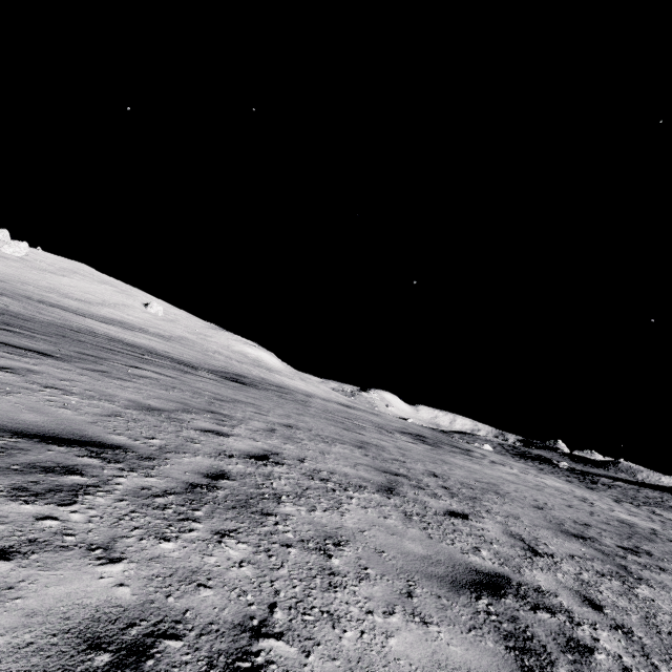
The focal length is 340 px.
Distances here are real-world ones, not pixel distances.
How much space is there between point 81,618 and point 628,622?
186 inches

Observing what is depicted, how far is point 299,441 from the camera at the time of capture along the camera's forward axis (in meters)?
7.23

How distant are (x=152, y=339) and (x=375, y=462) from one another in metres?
35.5

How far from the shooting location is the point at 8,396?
3.84m

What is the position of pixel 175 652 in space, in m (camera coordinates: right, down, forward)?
(-0.66, 1.30, 1.38)

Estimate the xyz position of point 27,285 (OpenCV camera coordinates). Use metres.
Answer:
(-42.99, -7.10, 46.88)

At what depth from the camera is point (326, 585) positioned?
222 centimetres

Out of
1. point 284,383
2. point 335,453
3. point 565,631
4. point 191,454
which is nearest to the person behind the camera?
point 565,631

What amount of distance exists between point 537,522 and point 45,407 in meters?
8.85

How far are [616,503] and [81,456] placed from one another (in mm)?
39625

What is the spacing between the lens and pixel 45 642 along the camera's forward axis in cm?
125

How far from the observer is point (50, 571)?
1579mm

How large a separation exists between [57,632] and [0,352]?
22.7ft

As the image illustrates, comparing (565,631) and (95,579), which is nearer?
(95,579)

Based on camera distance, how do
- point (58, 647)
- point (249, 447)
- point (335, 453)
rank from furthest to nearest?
point (335, 453) → point (249, 447) → point (58, 647)

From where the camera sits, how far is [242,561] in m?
2.17

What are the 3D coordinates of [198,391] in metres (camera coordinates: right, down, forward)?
(-4.06, 1.63, 9.96)

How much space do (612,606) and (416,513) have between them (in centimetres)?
219

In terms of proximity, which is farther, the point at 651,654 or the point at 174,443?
the point at 174,443

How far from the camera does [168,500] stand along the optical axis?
2654mm

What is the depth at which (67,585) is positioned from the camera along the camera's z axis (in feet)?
5.03

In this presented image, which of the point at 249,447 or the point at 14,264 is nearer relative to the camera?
the point at 249,447

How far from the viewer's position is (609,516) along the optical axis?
47.4 feet
